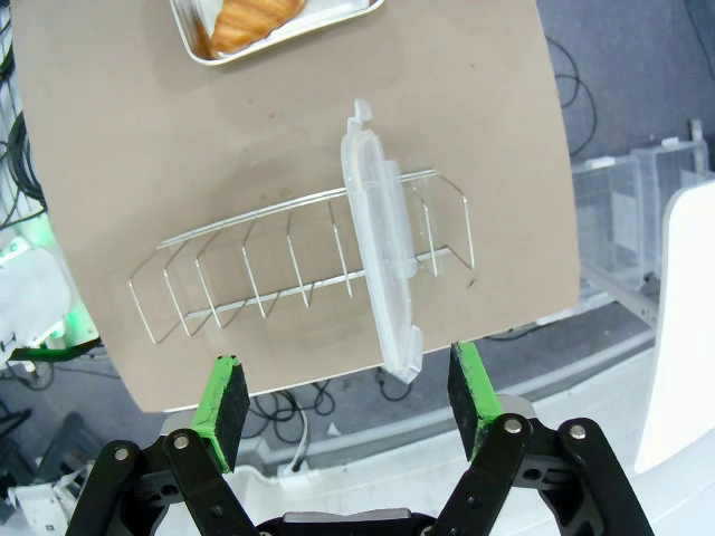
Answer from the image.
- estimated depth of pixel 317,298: 0.440 metres.
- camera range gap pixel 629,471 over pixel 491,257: 0.621 metres.
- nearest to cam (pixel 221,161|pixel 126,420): Pixel 221,161.
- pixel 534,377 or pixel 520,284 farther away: Pixel 534,377.
